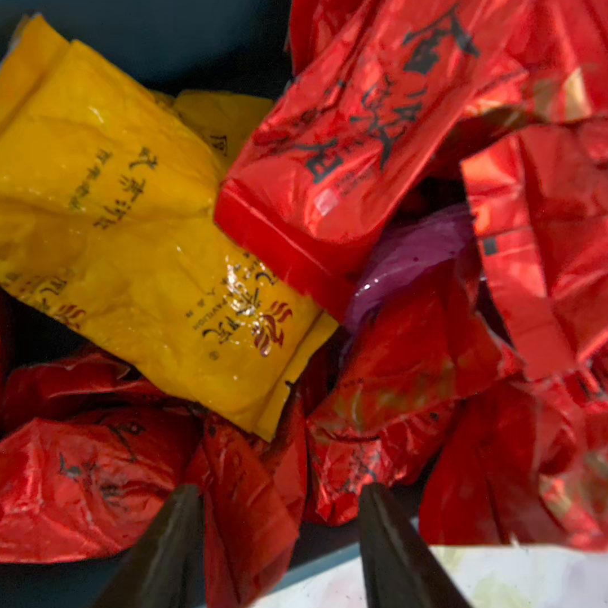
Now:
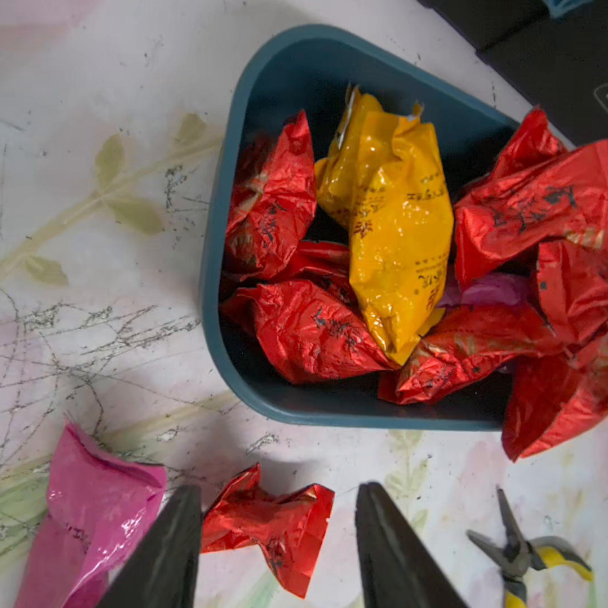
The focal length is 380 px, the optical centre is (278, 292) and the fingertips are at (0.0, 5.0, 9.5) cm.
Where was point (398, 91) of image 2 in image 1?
[4, 24]
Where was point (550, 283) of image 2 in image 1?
[505, 238]
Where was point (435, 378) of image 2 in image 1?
[353, 477]
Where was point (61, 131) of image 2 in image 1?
out of view
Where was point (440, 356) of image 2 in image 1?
[345, 436]
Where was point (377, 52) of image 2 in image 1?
out of view
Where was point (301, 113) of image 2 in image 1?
out of view
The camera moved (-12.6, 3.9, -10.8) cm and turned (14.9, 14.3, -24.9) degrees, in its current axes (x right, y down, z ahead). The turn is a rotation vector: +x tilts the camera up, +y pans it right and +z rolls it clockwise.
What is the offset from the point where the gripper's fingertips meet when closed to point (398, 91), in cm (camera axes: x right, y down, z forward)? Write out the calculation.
Match in image 1: (4, 24)
Lens distortion: small
Without the rotation = (4, 24) rotated by (-14.9, -14.3, 24.9) degrees = (33, 14)
Shift in x = 33 - 398 = -365 px
Pixels from centre = 33 - 278 = -245 px
Depth = (focal length · move right - pixels from centre · move ahead) / shift = (380 · (-12.6) - (-245) · (-10.8)) / (-365) = (-4788 - 2646) / (-365) = -7434 / (-365) = 20.4 cm
Right of the camera ≈ 6.4 cm
Down from the camera ≈ -10.1 cm
From the fingertips = (right, down, depth) - fingertips = (6.4, -10.1, 20.4) - (0.0, 5.0, 9.5) = (6.4, -15.1, 10.9) cm
Between the fingers? no
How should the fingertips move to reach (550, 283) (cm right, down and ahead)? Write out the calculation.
Match in image 1: (505, 238)
Lens distortion: small
Without the rotation = (505, 238) rotated by (-14.9, -14.3, 24.9) degrees = (378, 409)
Shift in x = 378 - 550 = -172 px
Pixels from centre = 378 - 278 = 100 px
Depth = (focal length · move right - pixels from centre · move ahead) / shift = (380 · (-12.6) - 100 · (-10.8)) / (-172) = (-4788 - (-1080)) / (-172) = -3708 / (-172) = 21.6 cm
Right of the camera = (x - centre x) · depth / focal length = (550 - 278) · 21.6 / 380 = 15.5 cm
Down from the camera = (y - centre y) · depth / focal length = (283 - 292) · 21.6 / 380 = -0.5 cm
From the fingertips = (right, down, depth) - fingertips = (15.5, -0.5, 21.6) - (0.0, 5.0, 9.5) = (15.5, -5.5, 12.1) cm
Between the fingers? no
